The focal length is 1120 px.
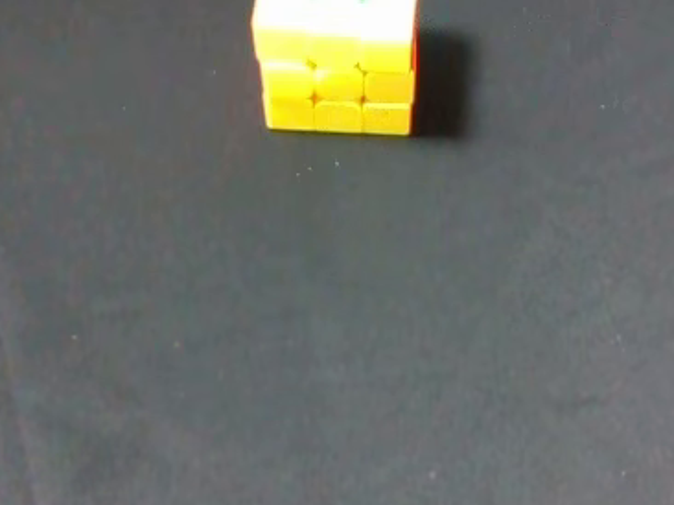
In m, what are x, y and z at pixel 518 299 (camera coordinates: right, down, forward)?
(0.064, 0.017, 0.392)

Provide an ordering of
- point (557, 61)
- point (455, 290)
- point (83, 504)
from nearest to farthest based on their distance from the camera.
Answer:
point (83, 504) → point (455, 290) → point (557, 61)

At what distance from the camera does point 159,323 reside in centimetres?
38.6

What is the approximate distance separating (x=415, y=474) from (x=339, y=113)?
0.141 metres

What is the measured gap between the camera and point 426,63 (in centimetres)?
45.0

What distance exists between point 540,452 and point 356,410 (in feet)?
0.204

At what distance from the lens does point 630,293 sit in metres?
0.394

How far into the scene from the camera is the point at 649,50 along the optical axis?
45.5cm

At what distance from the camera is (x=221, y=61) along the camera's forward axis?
17.70 inches

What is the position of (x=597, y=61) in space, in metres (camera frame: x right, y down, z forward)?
(0.105, -0.077, 0.451)

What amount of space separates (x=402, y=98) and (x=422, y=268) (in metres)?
0.064

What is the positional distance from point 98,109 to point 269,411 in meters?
0.144

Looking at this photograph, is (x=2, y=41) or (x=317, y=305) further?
(x=2, y=41)

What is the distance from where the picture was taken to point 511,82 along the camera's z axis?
44.5cm

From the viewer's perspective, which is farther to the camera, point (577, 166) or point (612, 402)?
point (577, 166)

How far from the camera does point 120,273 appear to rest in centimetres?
39.7

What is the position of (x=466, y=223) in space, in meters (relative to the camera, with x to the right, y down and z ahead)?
(0.048, -0.011, 0.409)

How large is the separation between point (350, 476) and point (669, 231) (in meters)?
0.151

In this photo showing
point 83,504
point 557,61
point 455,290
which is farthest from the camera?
point 557,61

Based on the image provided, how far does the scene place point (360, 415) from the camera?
0.368 meters

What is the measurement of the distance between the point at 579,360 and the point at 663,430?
0.119 feet

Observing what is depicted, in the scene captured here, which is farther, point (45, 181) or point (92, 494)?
point (45, 181)

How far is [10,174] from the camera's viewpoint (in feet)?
1.377
